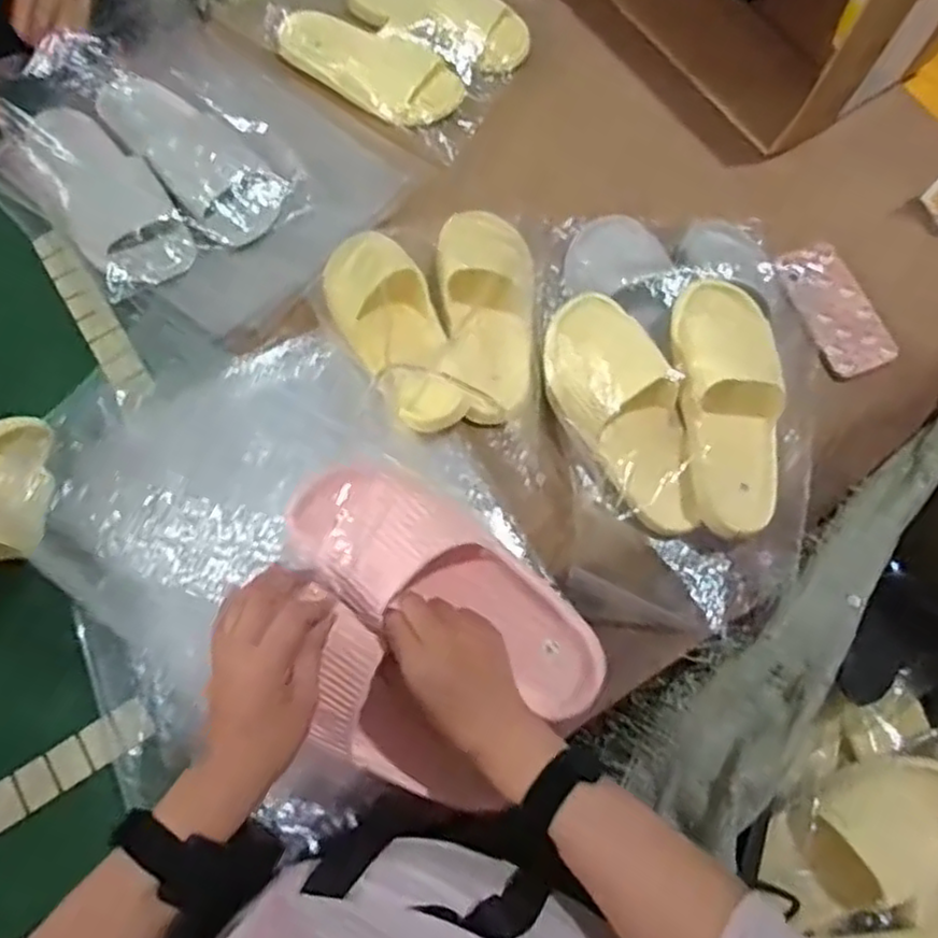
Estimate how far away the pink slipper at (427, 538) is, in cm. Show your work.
Edge pixels: (291, 508), (605, 672)
Physical size across the line of sight ≈ 25.8 cm
Size in pixels = √((605 - 291)² + (672 - 508)²) = 354 px
Focal length ≈ 730 px
Depth = focal length × physical size / size in pixels = 730 × 25.8 / 354 = 53.2 cm
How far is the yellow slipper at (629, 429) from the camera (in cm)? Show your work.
Edge pixels: (544, 333), (697, 525)
Physical size across the line of sight ≈ 23.8 cm
Size in pixels = √((697 - 544)² + (525 - 333)²) = 246 px
Depth = focal length × physical size / size in pixels = 730 × 23.8 / 246 = 70.6 cm
